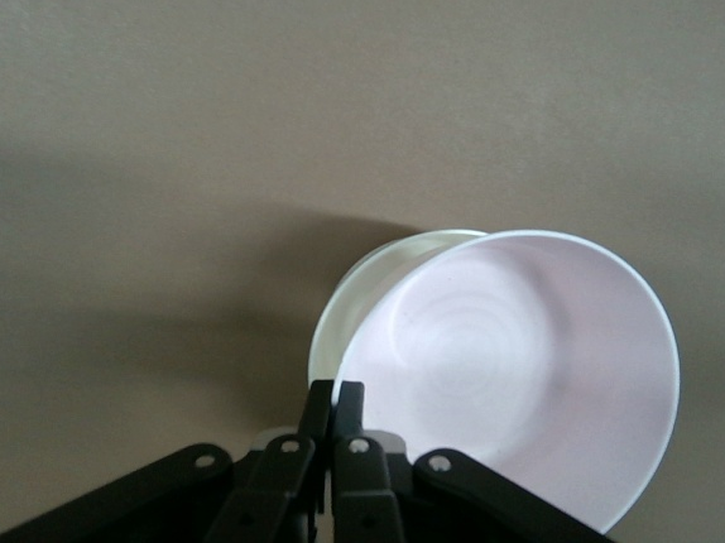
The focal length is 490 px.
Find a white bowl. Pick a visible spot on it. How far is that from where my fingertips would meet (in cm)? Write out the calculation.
Where the fingertips would meet: at (337, 430), depth ≈ 16.4 cm
White bowl: at (519, 350), depth ≈ 19.6 cm
Ahead = object depth - fingertip depth = 19.6 - 16.4 = 3.2 cm
Right of the fingertips ≈ 7.1 cm
Down from the fingertips ≈ -2.0 cm
Total distance = √(ahead² + right² + down²) = √(3.2² + 7.1² + (-2.0)²) = 8.0 cm
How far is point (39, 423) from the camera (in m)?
0.223
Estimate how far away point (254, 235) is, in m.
0.223
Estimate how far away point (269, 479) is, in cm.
10.1
